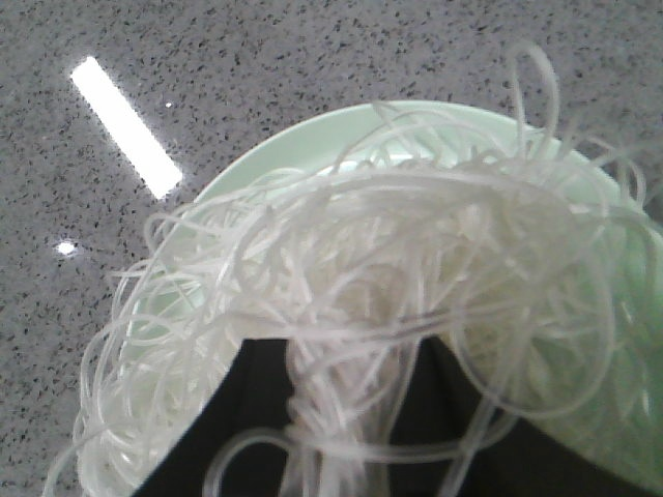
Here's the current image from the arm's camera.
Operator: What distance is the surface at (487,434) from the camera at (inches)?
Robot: 3.0 in.
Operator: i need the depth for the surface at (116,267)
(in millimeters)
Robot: 226 mm.
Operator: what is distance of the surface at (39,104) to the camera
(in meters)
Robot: 0.273 m.
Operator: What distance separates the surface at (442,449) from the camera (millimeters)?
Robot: 76 mm.
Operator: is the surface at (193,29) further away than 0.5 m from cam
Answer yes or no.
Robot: No.
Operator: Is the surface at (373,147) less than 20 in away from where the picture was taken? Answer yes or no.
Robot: Yes.
